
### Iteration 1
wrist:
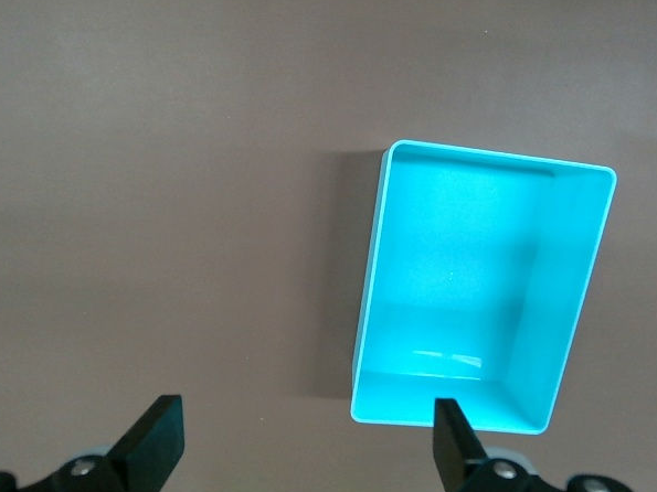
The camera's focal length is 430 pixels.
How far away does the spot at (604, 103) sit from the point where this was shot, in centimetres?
Approximately 50.4 cm.

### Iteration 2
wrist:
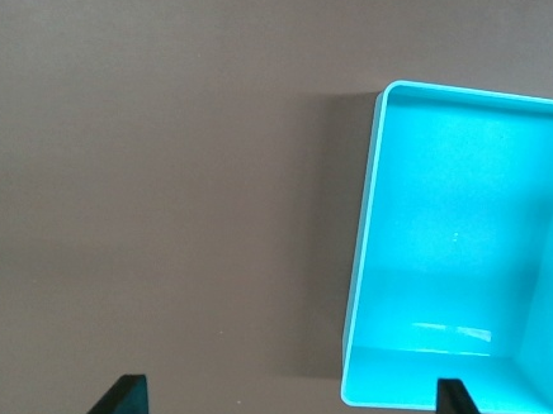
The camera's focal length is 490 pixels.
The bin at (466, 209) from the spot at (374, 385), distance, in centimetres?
Approximately 21.4 cm.
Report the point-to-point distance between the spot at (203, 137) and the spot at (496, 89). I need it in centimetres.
Approximately 31.2 cm.

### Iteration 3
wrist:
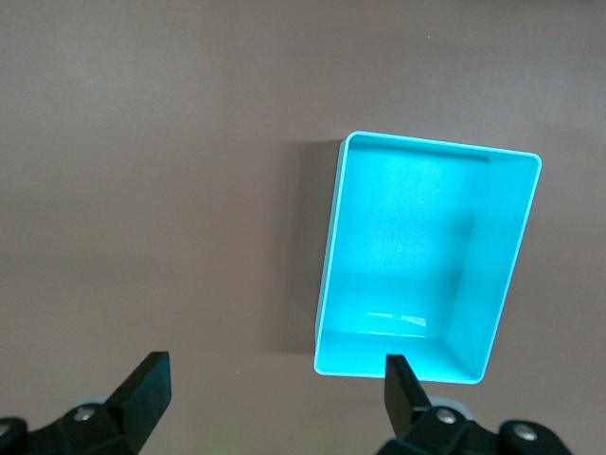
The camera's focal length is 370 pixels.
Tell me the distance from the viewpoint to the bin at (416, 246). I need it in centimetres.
Approximately 55.4 cm.
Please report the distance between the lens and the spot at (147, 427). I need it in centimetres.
Approximately 12.8 cm.
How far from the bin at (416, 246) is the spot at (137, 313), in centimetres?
Approximately 43.7 cm.
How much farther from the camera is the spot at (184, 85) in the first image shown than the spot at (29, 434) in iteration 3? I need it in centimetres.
38.7 cm.
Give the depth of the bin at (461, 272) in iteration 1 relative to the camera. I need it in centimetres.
Approximately 54.9 cm.
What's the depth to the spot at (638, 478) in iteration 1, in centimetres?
Approximately 62.9 cm.
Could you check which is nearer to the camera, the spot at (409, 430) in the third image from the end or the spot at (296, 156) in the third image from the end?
The spot at (296, 156) in the third image from the end.
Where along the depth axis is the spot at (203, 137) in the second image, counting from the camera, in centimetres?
Approximately 52.5 cm.
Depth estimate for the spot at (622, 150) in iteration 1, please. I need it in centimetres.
Approximately 51.8 cm.
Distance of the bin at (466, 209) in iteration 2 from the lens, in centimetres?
Approximately 52.7 cm.
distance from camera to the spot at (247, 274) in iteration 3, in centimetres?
Approximately 55.3 cm.
